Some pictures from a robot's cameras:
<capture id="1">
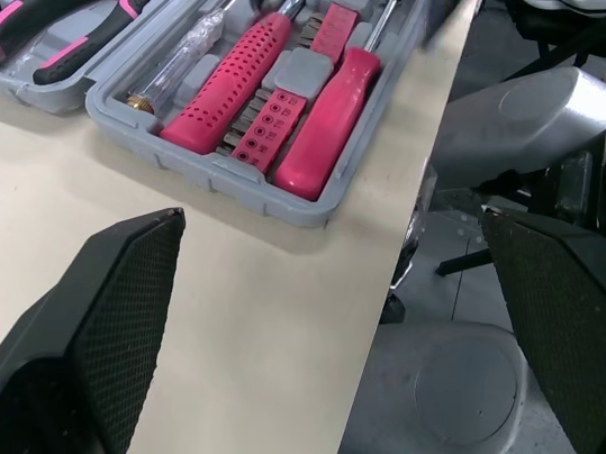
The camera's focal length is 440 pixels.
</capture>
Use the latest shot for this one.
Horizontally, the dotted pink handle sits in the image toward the left.
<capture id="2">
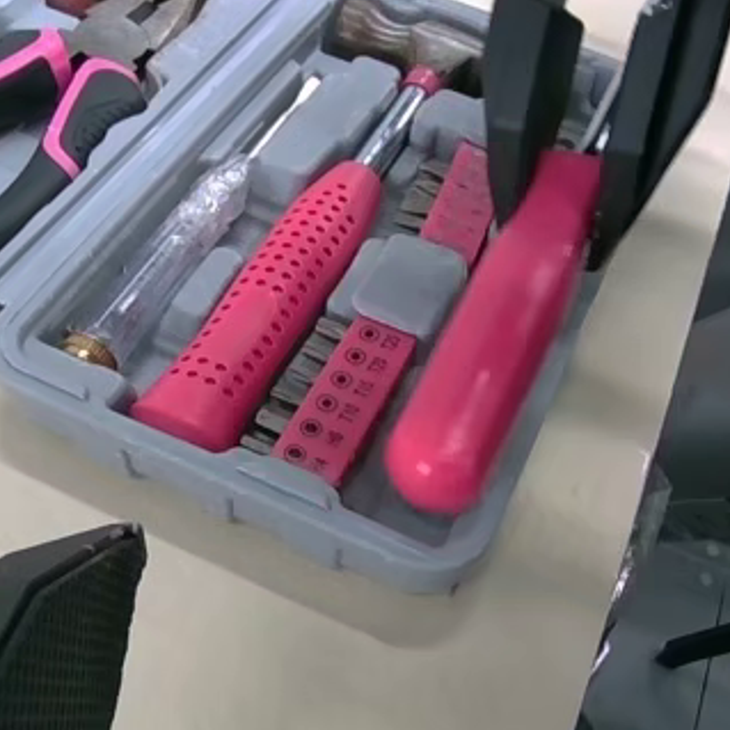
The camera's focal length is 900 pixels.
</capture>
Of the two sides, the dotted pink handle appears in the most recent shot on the left.
